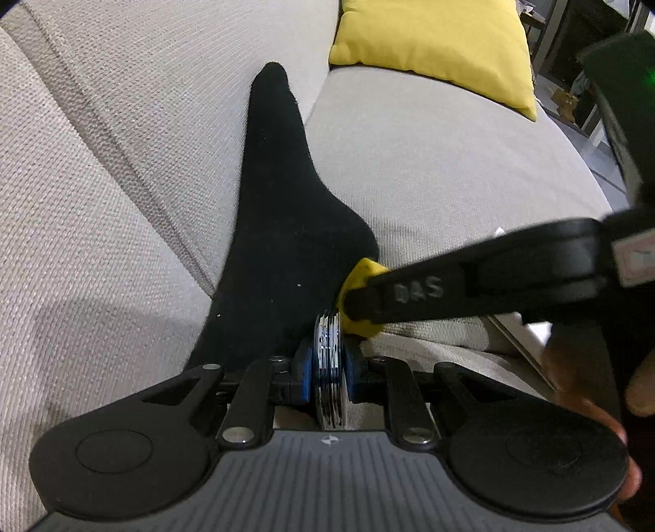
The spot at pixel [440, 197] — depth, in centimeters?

Roughly 29.9 centimeters

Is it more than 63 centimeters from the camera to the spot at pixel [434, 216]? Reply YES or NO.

NO

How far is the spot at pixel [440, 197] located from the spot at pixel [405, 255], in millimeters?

Roughly 93 millimeters

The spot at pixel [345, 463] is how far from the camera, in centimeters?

Roughly 5.1 centimeters

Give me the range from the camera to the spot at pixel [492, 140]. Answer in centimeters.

Roughly 39.0 centimeters

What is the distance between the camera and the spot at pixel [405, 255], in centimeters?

Roughly 25.5 centimeters

